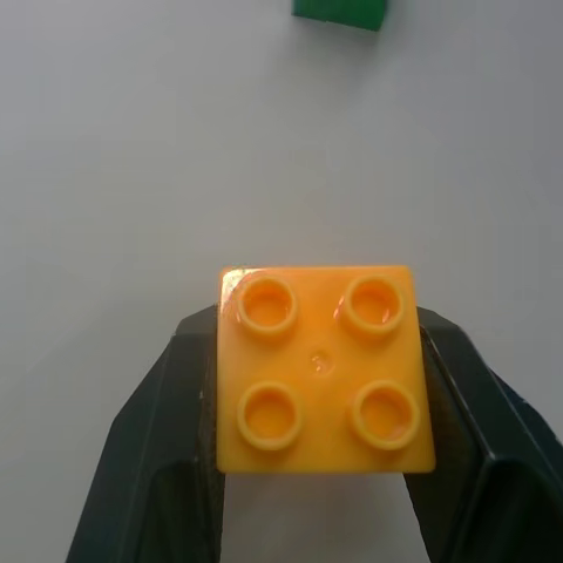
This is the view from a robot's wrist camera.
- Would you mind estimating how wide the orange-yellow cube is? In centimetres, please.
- 3.3 centimetres
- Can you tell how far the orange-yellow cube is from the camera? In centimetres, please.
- 7.3 centimetres
